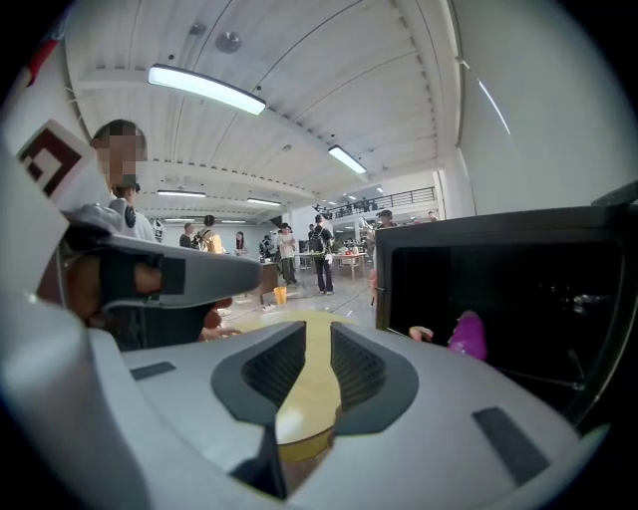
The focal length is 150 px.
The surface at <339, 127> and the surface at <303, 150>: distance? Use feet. 2.8 ft
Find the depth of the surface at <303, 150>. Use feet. 8.4 ft
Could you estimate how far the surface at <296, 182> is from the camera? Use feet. 13.0 ft
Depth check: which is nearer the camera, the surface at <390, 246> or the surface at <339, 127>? The surface at <390, 246>
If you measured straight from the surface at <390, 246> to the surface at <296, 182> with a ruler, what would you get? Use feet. 13.9 ft
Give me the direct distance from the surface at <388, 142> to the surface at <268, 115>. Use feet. 7.0 ft
